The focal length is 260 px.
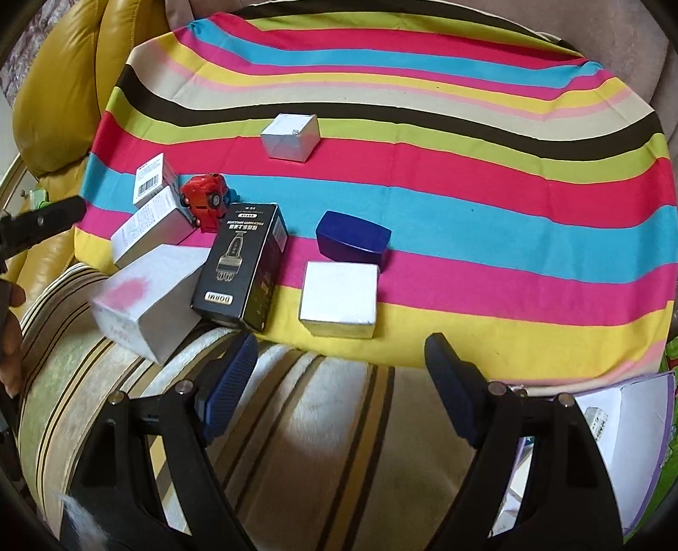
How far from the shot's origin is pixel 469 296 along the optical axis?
173 millimetres

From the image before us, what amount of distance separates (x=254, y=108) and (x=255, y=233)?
0.877 feet

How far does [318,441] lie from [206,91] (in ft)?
1.706

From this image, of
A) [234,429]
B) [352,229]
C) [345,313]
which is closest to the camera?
[234,429]

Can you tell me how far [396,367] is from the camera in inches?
5.92

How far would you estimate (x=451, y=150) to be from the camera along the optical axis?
0.241m

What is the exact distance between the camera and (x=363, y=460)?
0.092 meters

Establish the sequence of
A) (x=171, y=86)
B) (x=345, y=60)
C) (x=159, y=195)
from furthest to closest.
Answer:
(x=345, y=60)
(x=171, y=86)
(x=159, y=195)

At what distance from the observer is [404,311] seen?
174 mm

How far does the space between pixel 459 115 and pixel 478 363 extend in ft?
0.986

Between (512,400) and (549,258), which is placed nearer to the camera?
(512,400)

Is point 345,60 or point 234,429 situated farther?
point 345,60

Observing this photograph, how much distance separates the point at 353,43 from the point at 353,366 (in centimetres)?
56.8

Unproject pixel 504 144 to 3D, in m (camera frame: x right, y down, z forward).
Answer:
(0.200, -0.156, 0.244)

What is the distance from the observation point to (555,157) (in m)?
0.227

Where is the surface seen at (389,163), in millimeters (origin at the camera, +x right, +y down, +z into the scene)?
(49, -108, 235)

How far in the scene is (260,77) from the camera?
0.370 metres

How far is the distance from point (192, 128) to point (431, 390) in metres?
0.436

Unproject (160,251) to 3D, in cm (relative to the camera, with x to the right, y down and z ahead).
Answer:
(-13.9, -1.7, 17.1)

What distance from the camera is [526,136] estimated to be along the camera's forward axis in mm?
251

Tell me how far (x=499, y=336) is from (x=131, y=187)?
44.7 centimetres

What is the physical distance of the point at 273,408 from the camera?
110mm

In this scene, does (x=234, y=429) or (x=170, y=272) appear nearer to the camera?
(x=234, y=429)
